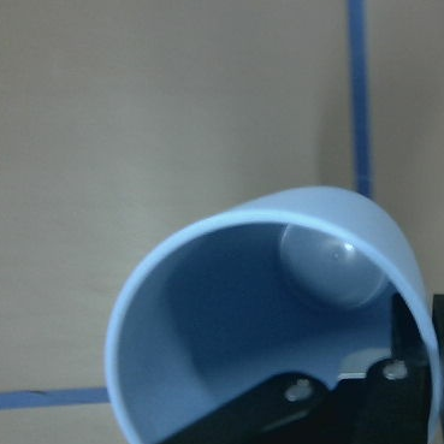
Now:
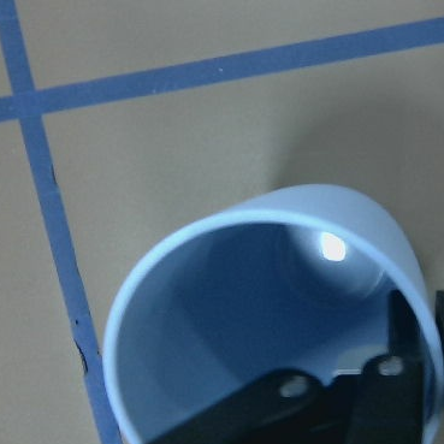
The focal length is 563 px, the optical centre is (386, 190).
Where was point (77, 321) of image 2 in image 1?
out of view
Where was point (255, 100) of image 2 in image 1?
out of view
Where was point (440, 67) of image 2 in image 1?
out of view
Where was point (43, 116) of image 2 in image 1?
out of view
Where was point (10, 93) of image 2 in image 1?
out of view
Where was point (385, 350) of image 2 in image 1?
on the gripper
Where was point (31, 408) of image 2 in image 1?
out of view
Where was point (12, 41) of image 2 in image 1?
out of view
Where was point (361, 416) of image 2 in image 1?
on the gripper
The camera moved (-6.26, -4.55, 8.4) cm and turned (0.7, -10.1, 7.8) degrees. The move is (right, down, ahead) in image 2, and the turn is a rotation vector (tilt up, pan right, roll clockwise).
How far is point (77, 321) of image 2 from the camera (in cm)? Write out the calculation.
Match in image 1: out of view, so can't triangulate
Depth ≈ 25.1 cm
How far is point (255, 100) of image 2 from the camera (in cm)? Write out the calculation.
Match in image 1: out of view, so can't triangulate
Depth ≈ 23.2 cm
